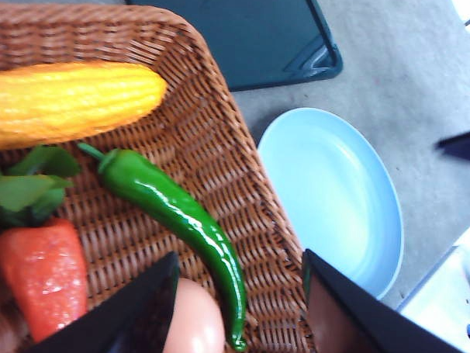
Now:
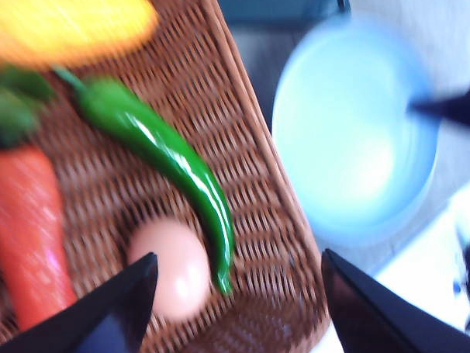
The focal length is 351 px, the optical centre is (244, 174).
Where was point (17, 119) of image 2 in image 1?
[48, 195]
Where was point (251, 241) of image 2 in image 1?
[262, 295]
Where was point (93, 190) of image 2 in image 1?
[113, 254]
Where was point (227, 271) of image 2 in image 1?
[240, 327]
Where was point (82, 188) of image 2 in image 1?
[103, 253]
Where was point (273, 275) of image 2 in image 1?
[285, 329]
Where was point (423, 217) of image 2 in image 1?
[430, 260]
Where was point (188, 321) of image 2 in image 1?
out of view
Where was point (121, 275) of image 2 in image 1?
on the gripper
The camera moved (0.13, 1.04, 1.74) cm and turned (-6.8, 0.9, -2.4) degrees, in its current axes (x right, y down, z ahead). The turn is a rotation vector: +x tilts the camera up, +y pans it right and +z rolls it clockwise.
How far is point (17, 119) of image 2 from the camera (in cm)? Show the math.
Match in image 1: (48, 195)
Lens distortion: small
Without the rotation = (48, 195) rotated by (6.8, -0.9, 2.4) degrees = (41, 145)
Shift in y = 145 - 119 = 26 px
Pixels from centre = 145 - 174 = -29 px
Depth = (focal length × move down - pixels from centre × move ahead) / shift = (351 × 1.04 - (-29) × 1.74) / 26 = (365.04 - (-50.46)) / 26 = 415.5 / 26 = 16.0 cm
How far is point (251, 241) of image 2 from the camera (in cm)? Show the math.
Match in image 1: (262, 295)
Lens distortion: small
Without the rotation = (262, 295) rotated by (6.8, -0.9, 2.4) degrees = (252, 250)
Shift in y = 250 - 241 = 9 px, too small to triangulate
Estimated depth ≈ 25.8 cm
